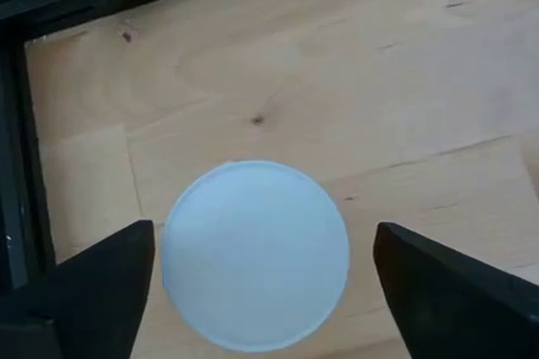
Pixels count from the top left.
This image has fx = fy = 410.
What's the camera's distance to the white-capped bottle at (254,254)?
It's 9.6cm away.
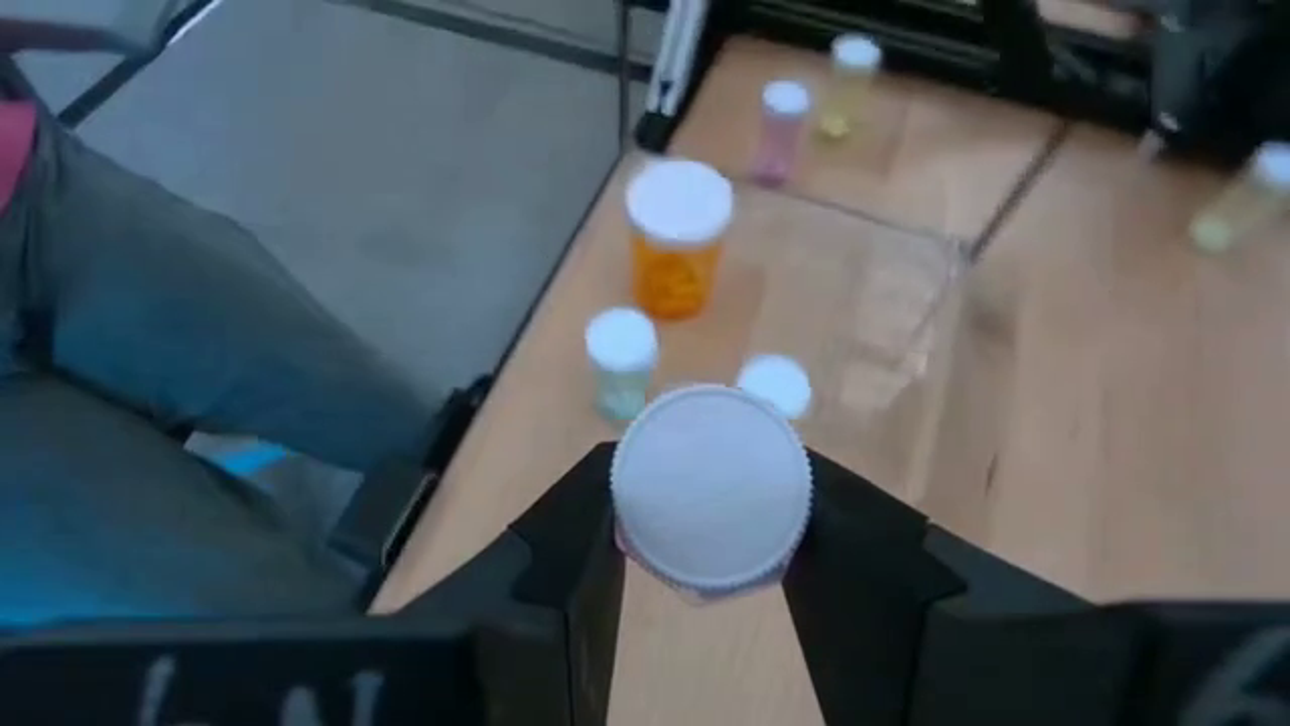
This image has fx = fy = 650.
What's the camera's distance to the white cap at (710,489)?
It's 8.3cm away.
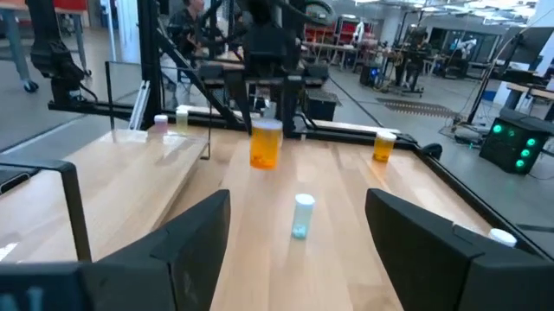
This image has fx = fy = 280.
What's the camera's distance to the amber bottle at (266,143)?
It's 39.3cm away.
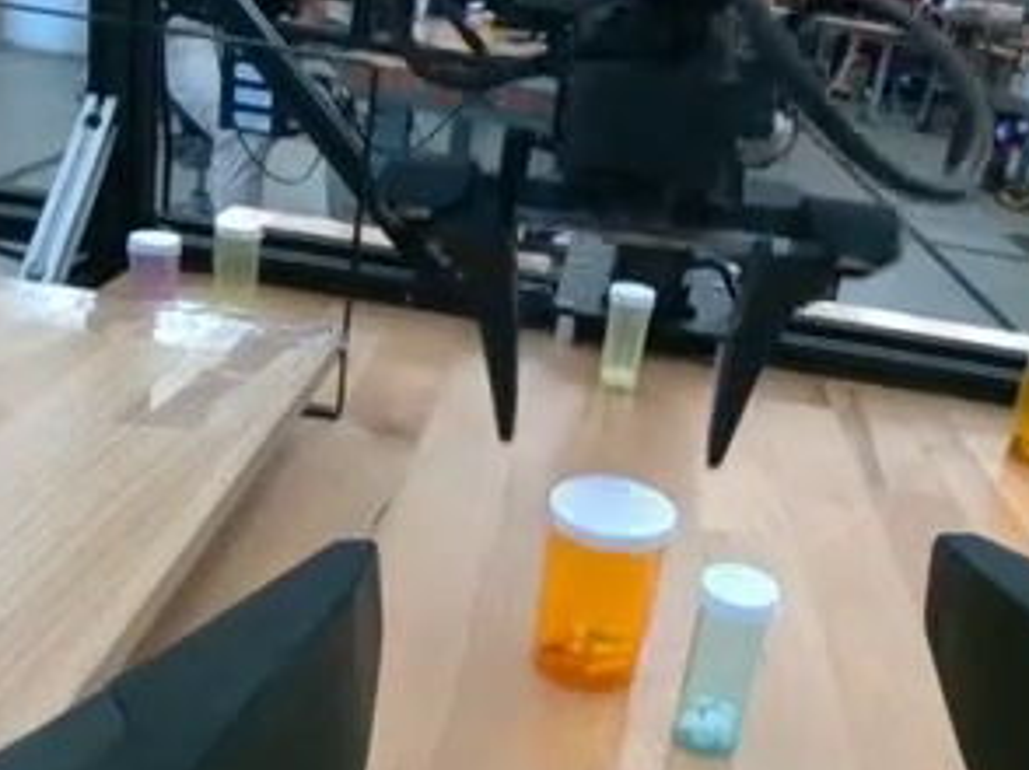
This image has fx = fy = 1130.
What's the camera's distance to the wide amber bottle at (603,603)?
It's 39.8cm away.
